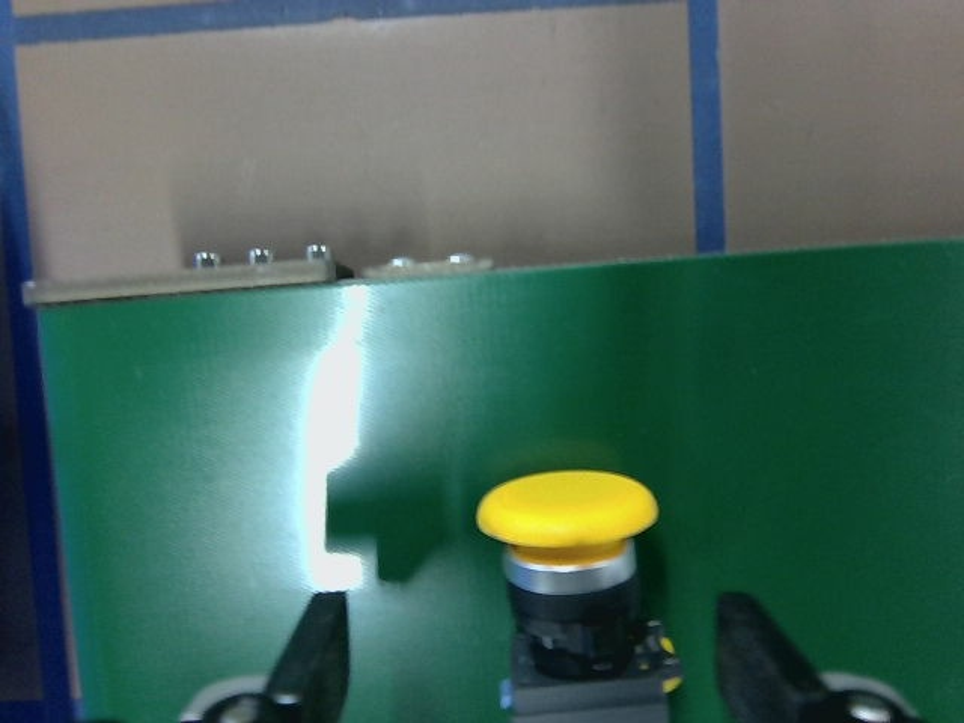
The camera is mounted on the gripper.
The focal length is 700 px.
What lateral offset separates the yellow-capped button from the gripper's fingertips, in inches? right by 0.3
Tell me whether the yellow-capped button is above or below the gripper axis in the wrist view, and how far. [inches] up by 1.0
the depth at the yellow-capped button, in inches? 6.2
